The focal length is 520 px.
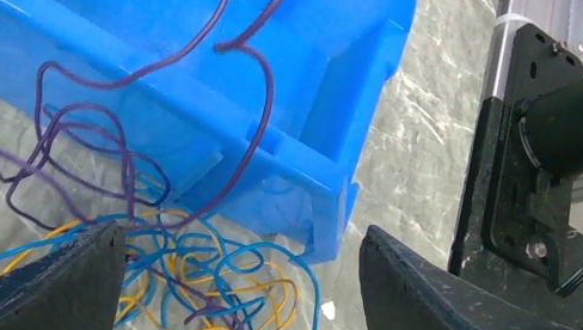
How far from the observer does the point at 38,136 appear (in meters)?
0.239

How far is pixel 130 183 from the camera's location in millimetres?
248

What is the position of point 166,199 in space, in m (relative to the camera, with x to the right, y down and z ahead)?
(-0.061, 0.017, 0.248)

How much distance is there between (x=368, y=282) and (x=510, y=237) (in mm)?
247

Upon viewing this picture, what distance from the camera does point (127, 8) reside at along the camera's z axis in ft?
0.909

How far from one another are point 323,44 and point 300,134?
6.3 centimetres

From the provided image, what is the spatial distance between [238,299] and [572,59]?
352 millimetres

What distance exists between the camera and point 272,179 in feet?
0.584

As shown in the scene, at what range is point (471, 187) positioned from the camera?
14.22 inches

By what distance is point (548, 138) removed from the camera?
14.04 inches

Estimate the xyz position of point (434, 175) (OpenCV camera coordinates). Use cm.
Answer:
(9.4, 0.7, 34.9)

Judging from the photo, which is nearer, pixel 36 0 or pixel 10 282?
pixel 10 282

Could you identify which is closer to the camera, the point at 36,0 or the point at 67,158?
the point at 36,0

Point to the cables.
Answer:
(176, 289)

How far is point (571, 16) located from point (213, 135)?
1.407 feet

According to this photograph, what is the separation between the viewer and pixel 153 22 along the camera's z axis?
0.927ft

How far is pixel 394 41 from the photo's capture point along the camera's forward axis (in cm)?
28.5
